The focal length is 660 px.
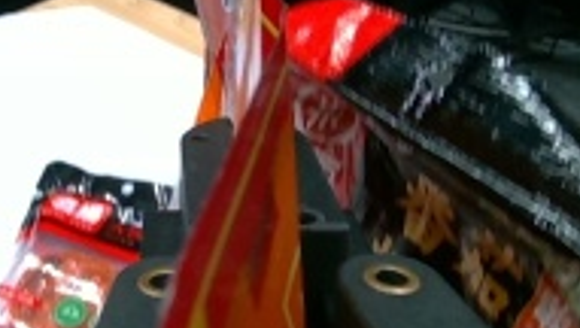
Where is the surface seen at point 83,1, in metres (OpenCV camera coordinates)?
(-0.228, -0.180, 0.698)

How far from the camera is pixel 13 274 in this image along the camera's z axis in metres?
0.352

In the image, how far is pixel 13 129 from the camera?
48.7 centimetres

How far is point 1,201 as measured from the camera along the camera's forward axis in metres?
0.424

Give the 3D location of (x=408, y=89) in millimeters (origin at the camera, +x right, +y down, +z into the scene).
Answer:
(31, -20, 186)

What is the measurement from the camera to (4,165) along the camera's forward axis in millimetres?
453

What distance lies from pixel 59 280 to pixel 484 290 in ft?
0.787

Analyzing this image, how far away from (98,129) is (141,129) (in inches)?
1.30

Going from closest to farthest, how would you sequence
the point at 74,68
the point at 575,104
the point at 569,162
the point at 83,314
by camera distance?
the point at 569,162 < the point at 83,314 < the point at 74,68 < the point at 575,104

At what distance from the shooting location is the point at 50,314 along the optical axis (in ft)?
1.096

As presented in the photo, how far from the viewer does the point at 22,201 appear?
425 mm

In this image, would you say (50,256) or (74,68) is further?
(74,68)

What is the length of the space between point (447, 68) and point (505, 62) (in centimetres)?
1.4

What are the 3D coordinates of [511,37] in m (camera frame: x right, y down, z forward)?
(0.608, -0.356, 1.948)

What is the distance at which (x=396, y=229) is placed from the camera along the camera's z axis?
0.727ft

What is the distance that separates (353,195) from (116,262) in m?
0.187

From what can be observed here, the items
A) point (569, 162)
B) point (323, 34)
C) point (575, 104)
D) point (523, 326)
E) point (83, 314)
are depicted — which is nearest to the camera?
point (569, 162)

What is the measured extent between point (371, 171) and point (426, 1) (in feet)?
6.308

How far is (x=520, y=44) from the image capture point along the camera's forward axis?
1.944 metres

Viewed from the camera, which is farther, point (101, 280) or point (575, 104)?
point (575, 104)

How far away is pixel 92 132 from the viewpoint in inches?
19.19

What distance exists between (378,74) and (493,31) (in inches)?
75.47

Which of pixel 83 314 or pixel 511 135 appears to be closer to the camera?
pixel 511 135
